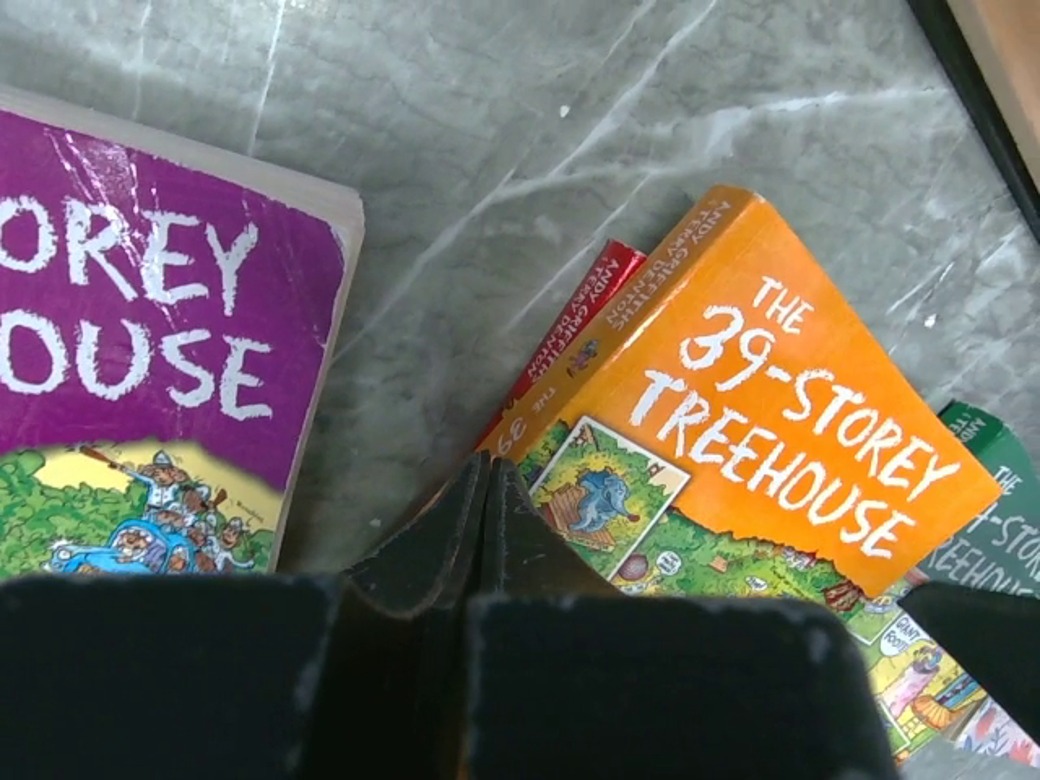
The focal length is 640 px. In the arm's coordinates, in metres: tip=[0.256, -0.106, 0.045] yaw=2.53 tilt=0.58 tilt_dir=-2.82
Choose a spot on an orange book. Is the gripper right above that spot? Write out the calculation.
Orange book: at (727, 397)
Spot straight below the gripper: (449, 404)
Error right in the image ≈ 0.062 m
Error up in the image ≈ 0.011 m
Image right, in the arm's axes = (cos(yaw), sin(yaw)) = (cos(2.53), sin(2.53)) = (-0.819, 0.574)
Image up, in the arm's axes = (-sin(yaw), cos(yaw)) = (-0.574, -0.819)
Move = error right × image right + error up × image up = 0.062 × (-0.819, 0.574) + 0.011 × (-0.574, -0.819) = (-0.057, 0.027) m
New position = tip + move = (0.256, -0.106) + (-0.057, 0.027) = (0.199, -0.079) m
Length of the move = √((-0.057)² + 0.027²) = 0.063 m
Lined up (within 0.02 m)? 0.063 ≥ 0.02, so no
